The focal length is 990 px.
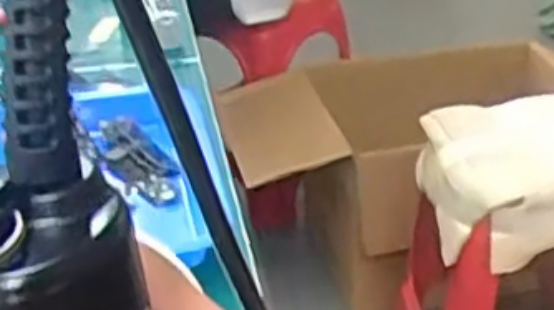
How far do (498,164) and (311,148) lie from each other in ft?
1.192

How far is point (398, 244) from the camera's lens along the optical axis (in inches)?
68.12

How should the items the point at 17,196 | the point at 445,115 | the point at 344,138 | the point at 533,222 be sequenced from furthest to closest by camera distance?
the point at 344,138 → the point at 445,115 → the point at 533,222 → the point at 17,196

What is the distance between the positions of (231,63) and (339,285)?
0.632m

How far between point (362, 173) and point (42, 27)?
153.6cm

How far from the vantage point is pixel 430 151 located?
1.498 meters

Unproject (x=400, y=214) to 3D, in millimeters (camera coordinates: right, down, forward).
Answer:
(215, 104, 1713)

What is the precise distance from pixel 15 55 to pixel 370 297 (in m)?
1.659

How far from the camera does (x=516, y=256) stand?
134.7cm

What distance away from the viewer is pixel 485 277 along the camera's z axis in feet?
4.559

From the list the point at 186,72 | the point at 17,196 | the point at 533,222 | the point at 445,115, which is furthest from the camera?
the point at 445,115

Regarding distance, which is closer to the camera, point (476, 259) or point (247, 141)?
point (476, 259)

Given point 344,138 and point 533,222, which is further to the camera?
point 344,138

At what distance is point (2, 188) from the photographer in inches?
6.09

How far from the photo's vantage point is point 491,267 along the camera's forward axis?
4.402 feet

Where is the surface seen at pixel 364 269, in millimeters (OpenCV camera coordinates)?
(154, 203, 1743)

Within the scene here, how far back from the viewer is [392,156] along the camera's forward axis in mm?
1692

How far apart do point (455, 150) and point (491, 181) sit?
0.337ft

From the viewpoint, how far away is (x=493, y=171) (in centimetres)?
139.6

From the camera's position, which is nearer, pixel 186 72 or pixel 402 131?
pixel 186 72

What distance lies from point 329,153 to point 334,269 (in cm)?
30.7

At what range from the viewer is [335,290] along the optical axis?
6.189 feet

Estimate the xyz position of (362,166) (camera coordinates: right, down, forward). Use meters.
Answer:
(0.145, 0.020, 1.676)
